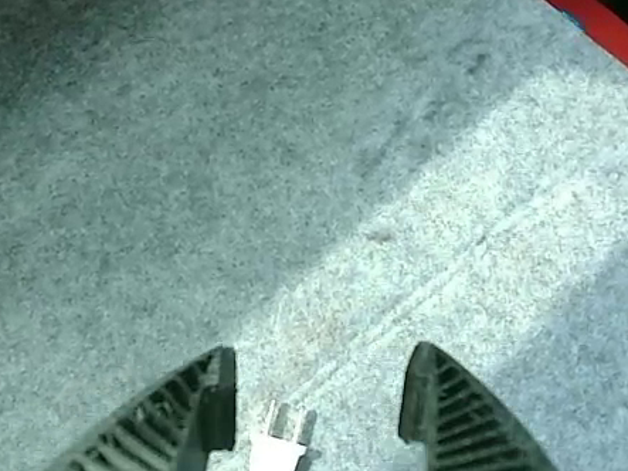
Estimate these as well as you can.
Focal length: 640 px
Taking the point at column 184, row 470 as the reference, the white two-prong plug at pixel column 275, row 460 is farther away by 16.4 centimeters.
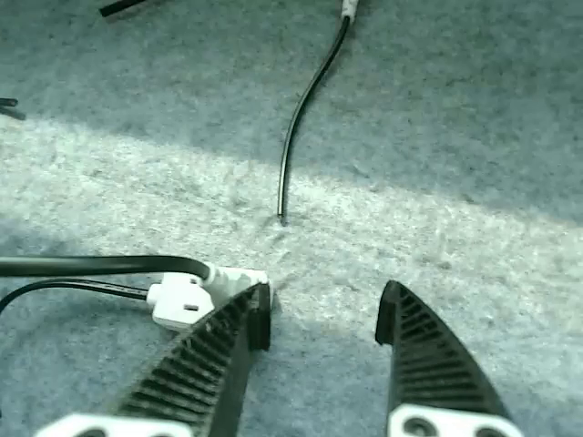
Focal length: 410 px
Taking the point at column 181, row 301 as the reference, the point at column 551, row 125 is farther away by 2.9 centimeters.
